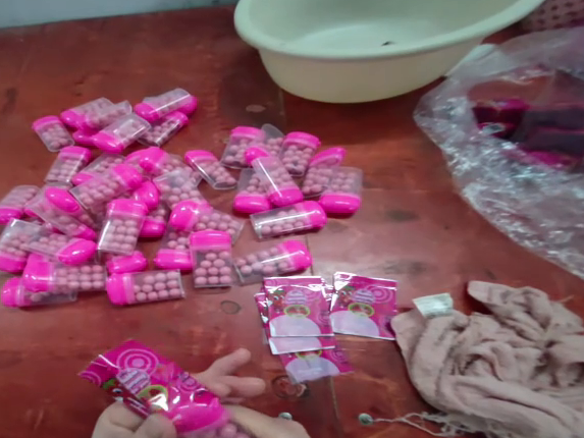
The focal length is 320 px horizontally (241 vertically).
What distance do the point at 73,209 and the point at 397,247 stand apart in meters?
0.31

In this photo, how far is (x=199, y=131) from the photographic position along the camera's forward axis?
43.0 centimetres

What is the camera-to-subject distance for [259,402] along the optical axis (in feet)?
0.74

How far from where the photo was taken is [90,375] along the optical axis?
0.433 feet

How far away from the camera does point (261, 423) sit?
16.2 centimetres

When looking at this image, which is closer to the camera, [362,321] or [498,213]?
[362,321]

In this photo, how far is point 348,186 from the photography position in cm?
37.8

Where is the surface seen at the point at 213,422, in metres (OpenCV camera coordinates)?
(-0.036, 0.139, 0.141)

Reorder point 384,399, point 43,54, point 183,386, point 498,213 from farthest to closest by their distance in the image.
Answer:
point 43,54, point 498,213, point 384,399, point 183,386

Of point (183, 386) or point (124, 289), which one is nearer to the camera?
point (183, 386)

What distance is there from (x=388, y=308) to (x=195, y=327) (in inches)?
6.62

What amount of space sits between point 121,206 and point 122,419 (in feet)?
0.79

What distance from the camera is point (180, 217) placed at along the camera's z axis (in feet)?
0.95

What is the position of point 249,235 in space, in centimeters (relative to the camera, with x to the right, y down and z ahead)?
(-4.2, 2.0, 32.6)

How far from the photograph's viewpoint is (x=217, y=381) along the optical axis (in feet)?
0.52

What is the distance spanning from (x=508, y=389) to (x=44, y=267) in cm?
36.8

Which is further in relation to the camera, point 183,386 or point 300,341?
point 300,341

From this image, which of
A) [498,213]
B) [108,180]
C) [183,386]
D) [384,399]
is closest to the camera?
[183,386]

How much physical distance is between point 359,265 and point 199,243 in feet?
0.50

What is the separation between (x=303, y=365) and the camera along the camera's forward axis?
0.826 feet

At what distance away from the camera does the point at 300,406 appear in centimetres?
23.1

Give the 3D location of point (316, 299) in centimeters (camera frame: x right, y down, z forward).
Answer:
(2.2, 9.4, 28.9)

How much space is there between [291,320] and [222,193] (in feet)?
0.64
